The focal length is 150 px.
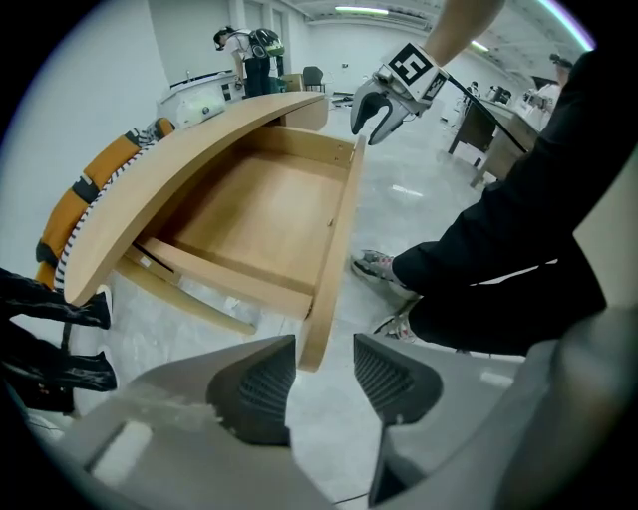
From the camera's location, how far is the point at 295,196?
0.247m

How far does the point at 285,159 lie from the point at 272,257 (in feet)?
0.792

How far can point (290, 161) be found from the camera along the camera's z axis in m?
0.291

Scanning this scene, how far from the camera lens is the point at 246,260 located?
0.180 m

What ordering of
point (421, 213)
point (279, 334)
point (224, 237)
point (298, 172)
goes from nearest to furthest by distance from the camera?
point (224, 237) → point (298, 172) → point (279, 334) → point (421, 213)

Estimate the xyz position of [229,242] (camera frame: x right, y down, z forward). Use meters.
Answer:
(-0.129, -0.023, 0.187)

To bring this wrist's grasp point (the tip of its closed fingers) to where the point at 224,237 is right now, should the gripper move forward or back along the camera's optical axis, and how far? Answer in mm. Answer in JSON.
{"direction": "forward", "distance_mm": 78}

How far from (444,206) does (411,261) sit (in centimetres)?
68.1

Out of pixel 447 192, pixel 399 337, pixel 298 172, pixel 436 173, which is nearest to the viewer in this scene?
pixel 298 172

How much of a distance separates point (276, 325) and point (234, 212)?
0.381 metres

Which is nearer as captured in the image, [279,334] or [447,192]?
[279,334]

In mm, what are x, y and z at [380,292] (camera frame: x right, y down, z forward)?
(203, 120, 517)

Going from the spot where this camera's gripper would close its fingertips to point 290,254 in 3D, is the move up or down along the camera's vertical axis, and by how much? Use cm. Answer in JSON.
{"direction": "up", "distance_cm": 6.0}

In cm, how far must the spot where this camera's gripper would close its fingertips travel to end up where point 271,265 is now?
11.7

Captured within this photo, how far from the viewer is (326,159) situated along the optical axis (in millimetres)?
296

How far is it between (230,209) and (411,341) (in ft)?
1.791

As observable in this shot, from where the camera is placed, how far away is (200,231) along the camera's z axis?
18.5 centimetres

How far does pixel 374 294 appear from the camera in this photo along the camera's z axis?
0.514 metres

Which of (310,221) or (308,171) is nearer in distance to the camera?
(310,221)

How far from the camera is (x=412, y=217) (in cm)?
68.8

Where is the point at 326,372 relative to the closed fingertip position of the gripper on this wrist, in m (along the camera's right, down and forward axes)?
(0.000, 0.288, 0.282)

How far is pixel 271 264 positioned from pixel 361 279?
413 mm

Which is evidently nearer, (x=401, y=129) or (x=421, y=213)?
(x=421, y=213)

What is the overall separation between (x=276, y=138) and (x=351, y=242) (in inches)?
17.68

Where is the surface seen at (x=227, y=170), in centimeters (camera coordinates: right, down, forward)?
(-19.9, -18.4, 25.5)

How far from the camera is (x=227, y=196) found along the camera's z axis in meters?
0.221

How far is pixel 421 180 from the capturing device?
0.865m
